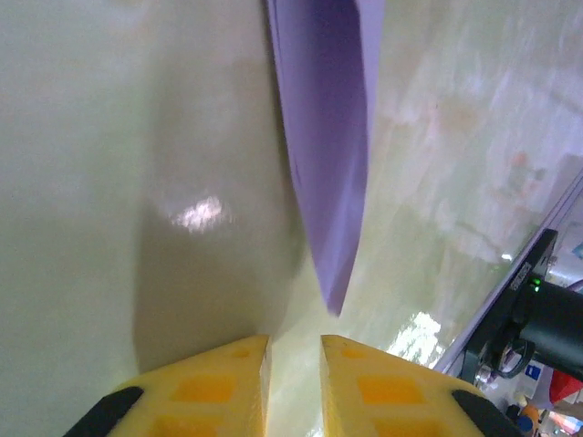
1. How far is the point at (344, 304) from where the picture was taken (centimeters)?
Approximately 11.9cm.
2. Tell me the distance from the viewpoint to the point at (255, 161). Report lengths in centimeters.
Approximately 7.5cm.
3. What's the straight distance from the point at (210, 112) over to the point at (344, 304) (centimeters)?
Approximately 7.9cm.
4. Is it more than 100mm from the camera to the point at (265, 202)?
No.
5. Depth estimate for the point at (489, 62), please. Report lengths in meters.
Approximately 0.145m.
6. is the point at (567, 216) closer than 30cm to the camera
No.
